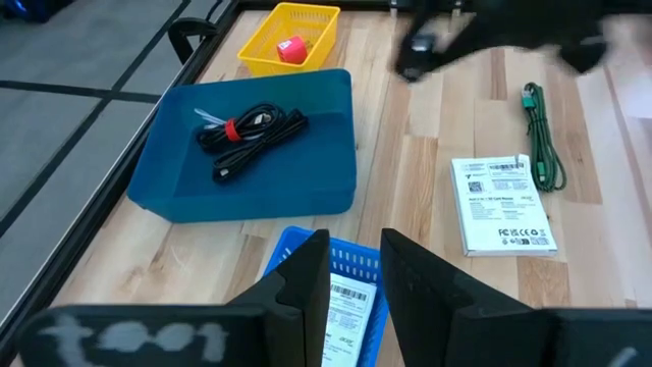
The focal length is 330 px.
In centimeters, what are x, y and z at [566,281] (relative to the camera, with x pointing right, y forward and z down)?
(23.3, 31.9, 9.3)

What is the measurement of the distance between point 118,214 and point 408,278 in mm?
456

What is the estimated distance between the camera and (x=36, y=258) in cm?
142.8

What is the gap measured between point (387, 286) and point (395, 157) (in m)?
0.343

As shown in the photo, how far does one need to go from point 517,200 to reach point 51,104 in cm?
264.8

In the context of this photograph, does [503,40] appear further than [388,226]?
No

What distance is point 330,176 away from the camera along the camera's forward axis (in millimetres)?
420

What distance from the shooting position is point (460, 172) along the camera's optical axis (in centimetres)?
38.3

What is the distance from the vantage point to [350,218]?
1.267 feet

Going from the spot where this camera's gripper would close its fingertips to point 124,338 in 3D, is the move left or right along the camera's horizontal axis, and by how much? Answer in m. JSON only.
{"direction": "left", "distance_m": 0.032}

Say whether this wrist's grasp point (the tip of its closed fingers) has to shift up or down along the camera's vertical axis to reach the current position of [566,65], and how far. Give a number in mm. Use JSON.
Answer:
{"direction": "up", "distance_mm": 107}

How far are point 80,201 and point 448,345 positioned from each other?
6.375 ft

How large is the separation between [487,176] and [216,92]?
0.364m

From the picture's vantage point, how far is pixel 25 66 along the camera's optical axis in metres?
2.353

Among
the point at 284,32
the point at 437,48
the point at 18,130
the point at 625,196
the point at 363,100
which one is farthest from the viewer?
the point at 18,130

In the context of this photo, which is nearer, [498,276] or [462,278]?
[462,278]

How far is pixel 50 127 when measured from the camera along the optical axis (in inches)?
75.90

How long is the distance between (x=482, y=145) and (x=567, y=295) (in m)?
0.193

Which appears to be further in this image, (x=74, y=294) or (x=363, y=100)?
(x=363, y=100)

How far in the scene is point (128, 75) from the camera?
2136 mm

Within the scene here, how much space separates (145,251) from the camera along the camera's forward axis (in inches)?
15.52

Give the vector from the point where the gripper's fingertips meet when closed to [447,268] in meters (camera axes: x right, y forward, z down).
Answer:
(0.018, -0.033, 0.000)

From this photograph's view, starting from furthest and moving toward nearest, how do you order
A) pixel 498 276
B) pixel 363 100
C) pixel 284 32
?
pixel 284 32, pixel 363 100, pixel 498 276

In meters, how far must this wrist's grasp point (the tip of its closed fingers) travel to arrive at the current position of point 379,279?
0.219

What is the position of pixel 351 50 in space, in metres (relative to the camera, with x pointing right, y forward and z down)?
(0.040, 0.561, -0.233)

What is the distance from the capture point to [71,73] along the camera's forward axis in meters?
2.232

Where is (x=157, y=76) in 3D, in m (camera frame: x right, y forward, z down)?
(-1.092, 2.090, -0.703)
